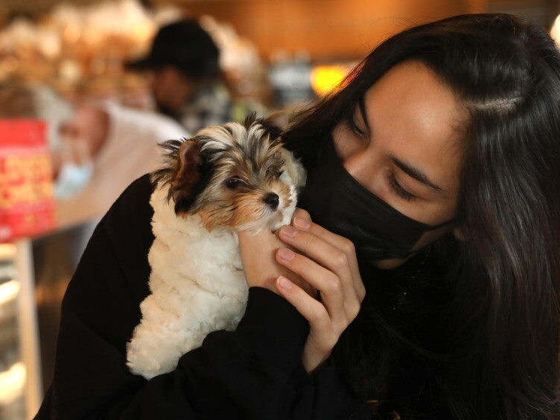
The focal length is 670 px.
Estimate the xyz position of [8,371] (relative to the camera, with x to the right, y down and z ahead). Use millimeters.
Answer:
(-885, 527, 2194)

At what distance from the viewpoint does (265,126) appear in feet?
4.64

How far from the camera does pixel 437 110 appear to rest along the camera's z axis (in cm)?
130

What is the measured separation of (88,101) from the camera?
4385mm

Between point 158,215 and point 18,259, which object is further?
point 18,259

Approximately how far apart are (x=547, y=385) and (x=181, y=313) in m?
0.79

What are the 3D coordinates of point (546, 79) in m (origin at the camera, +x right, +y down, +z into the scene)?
(0.54, -0.27, 1.36)

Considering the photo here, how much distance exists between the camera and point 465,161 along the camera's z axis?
1334 mm

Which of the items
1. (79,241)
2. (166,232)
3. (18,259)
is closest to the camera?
(166,232)

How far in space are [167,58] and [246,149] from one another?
2.91 m

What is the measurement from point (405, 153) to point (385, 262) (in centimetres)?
34

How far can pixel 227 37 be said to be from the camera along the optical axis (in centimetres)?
721

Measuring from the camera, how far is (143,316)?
1.25 meters

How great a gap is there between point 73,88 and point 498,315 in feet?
12.9

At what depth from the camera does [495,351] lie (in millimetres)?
1375

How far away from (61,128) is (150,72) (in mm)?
1063

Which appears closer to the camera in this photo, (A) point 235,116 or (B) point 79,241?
(B) point 79,241

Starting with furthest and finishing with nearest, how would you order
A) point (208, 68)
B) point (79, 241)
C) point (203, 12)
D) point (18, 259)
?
1. point (203, 12)
2. point (208, 68)
3. point (79, 241)
4. point (18, 259)

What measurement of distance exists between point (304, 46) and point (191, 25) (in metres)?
7.03

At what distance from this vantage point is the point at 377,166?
136cm

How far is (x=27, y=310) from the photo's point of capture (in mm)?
2140

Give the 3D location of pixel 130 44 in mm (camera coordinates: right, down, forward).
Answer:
(-1209, -1333, 5412)

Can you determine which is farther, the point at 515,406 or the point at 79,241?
the point at 79,241
